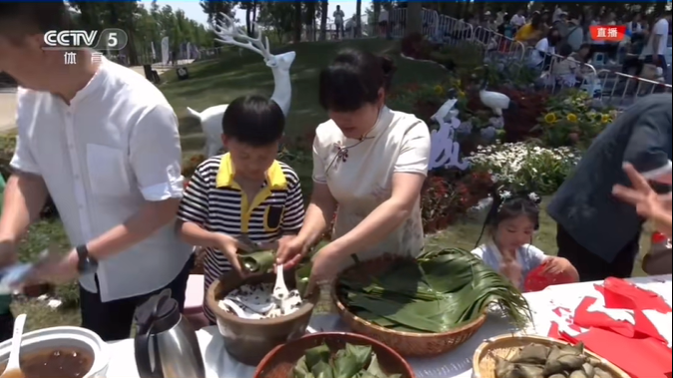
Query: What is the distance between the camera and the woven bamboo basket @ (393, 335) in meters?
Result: Close to 1.95 m.
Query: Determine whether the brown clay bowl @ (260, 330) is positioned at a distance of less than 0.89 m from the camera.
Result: nope
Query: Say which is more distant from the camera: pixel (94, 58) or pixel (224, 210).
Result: Pixel (224, 210) is further.
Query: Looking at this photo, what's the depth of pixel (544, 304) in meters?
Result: 2.32 m from the camera.
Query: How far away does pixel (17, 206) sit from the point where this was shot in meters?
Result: Approximately 2.21 m.
